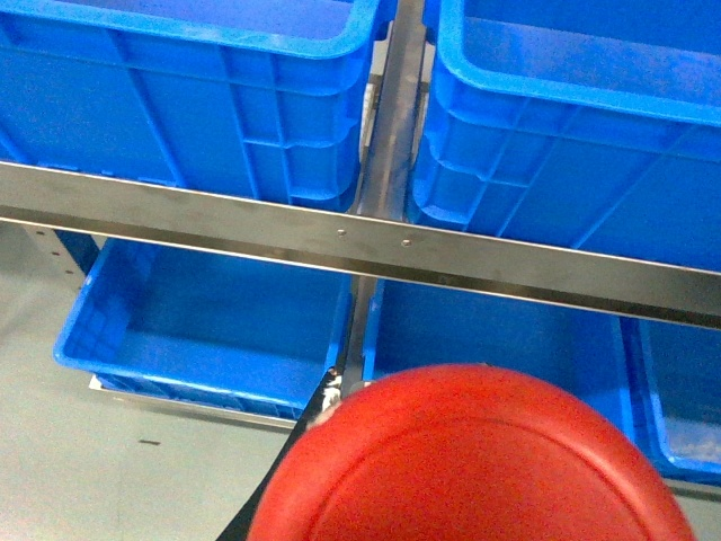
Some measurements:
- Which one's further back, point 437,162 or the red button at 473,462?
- Point 437,162.
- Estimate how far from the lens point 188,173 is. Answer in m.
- 0.357 meters.
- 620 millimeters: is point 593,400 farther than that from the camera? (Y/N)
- Y.
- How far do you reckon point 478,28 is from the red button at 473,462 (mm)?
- 565 millimeters.
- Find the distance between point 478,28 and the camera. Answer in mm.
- 529 millimeters.
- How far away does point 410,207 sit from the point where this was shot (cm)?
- 38.4 centimeters.
